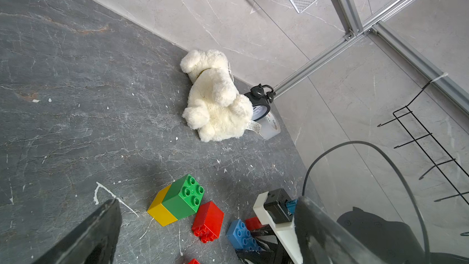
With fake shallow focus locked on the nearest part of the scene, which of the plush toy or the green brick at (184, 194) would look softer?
the plush toy
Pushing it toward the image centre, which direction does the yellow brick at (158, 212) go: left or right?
right
